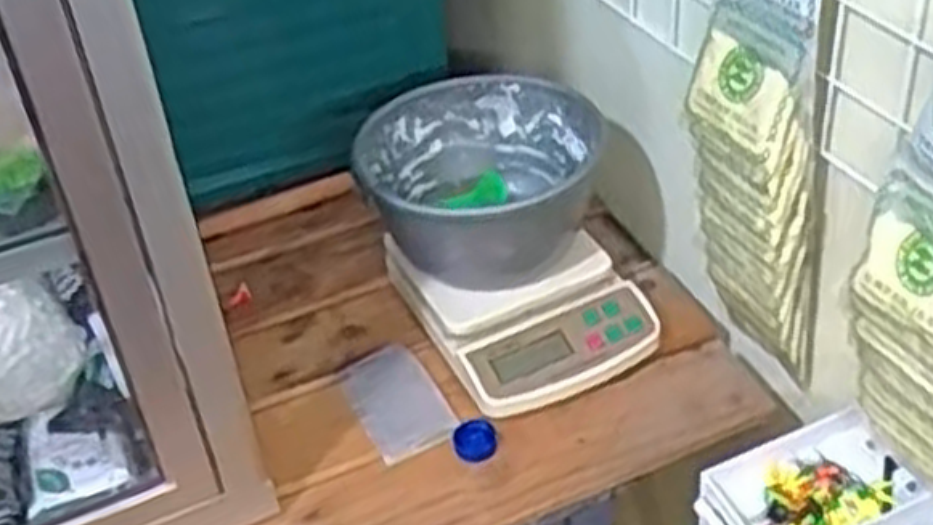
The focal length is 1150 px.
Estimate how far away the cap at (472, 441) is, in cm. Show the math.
Opposite edges: (451, 441), (498, 441)
Real span ≈ 3.5 cm
Span in pixels = 498 − 451 = 47 px
Distance from the camera = focal length × real span / span in pixels = 1150 × 3.5 / 47 = 85.6 cm
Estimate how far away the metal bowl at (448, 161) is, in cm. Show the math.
Opposite edges: (350, 163), (599, 163)
Real span ≈ 20.8 cm
Span in pixels = 599 − 350 = 249 px
Distance from the camera = focal length × real span / span in pixels = 1150 × 20.8 / 249 = 96.1 cm
